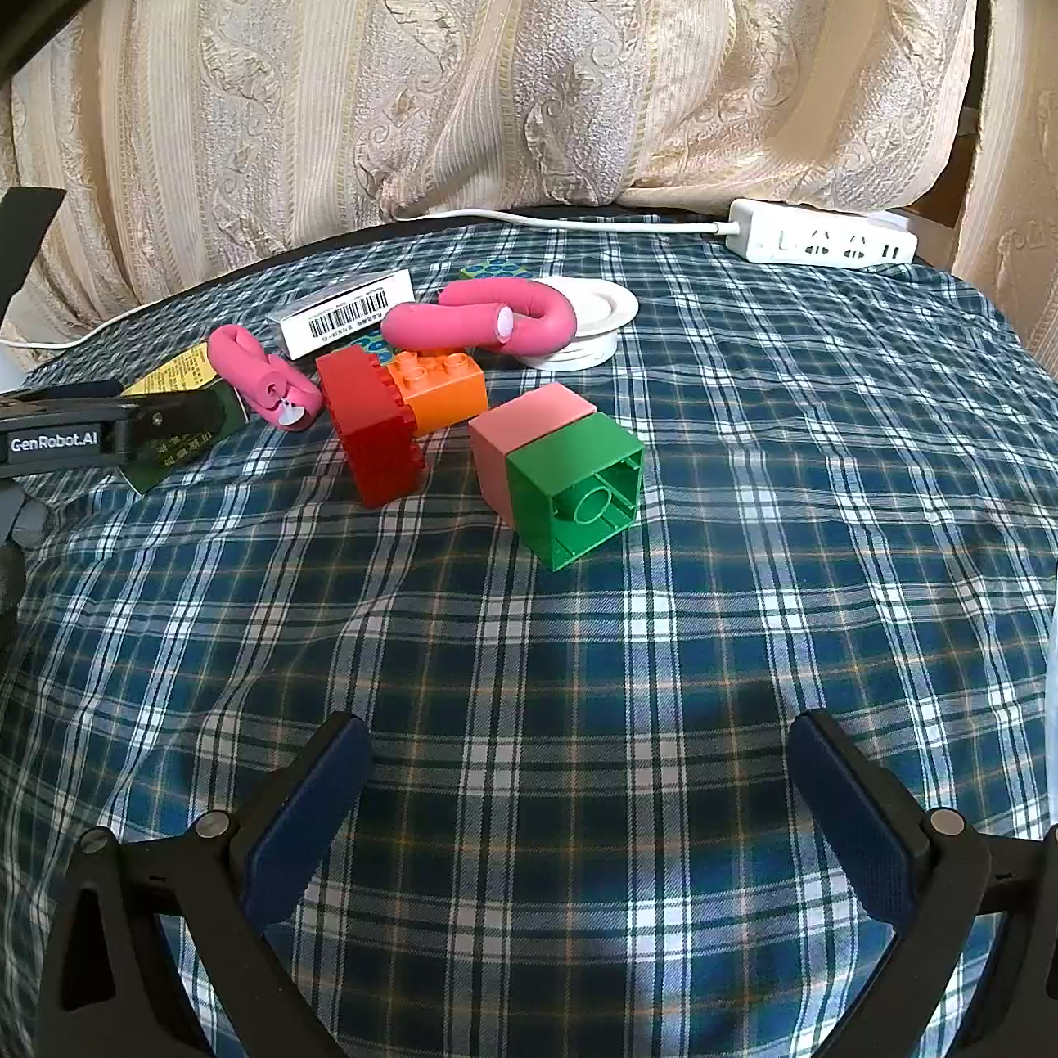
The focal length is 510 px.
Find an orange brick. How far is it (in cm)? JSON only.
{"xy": [444, 391], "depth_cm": 16.9}
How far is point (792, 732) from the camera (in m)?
0.103
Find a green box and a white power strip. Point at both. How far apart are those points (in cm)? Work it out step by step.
Green box: pixel (576, 483), depth ≈ 12.1 cm
White power strip: pixel (772, 232), depth ≈ 27.9 cm
Gap across the image ≈ 25.6 cm
Depth gap = 27.9 − 12.1 = 15.8 cm
Distance = √(gap across the image² + depth gap²) = √(25.6² + 15.8²) = 30.1 cm
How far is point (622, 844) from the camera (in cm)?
9.9
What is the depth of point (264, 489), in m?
0.162
